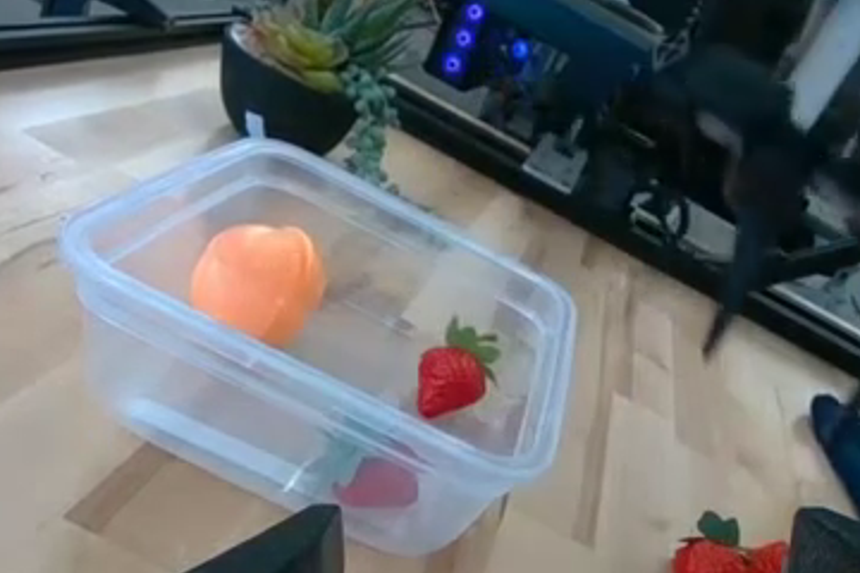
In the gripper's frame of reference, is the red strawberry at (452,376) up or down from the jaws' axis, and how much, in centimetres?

4.7 down

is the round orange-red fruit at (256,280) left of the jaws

yes

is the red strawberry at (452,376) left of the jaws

yes

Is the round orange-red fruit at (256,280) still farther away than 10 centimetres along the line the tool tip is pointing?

yes

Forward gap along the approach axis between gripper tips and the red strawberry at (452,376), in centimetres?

21.8

